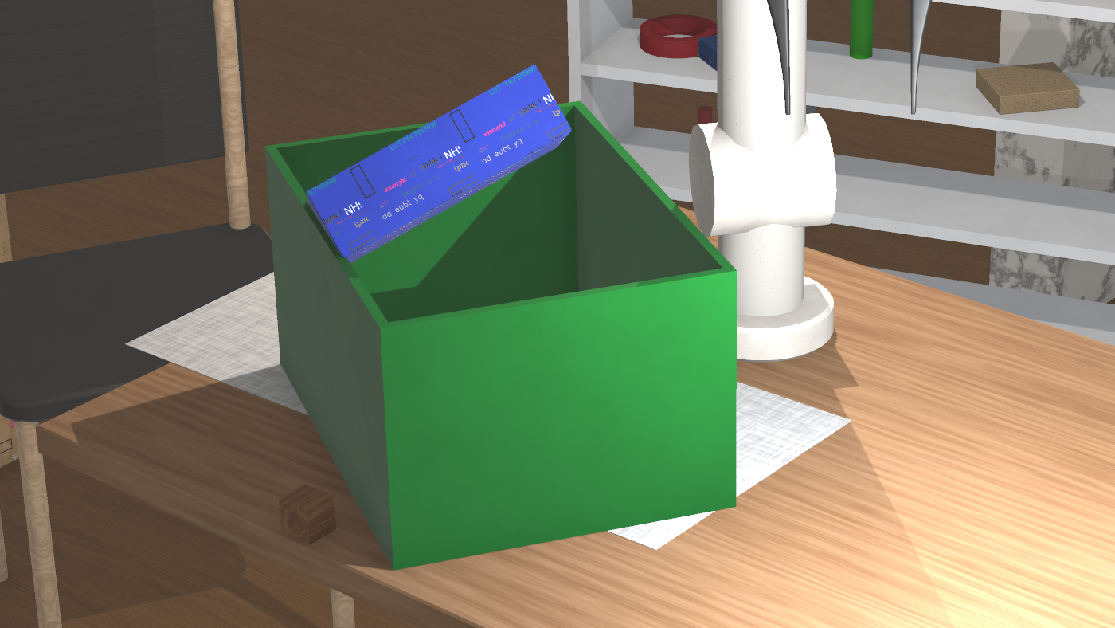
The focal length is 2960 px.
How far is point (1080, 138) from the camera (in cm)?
370.0
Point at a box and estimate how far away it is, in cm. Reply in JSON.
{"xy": [439, 164], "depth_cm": 245.0}
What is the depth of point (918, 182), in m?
3.961
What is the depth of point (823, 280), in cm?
289.8
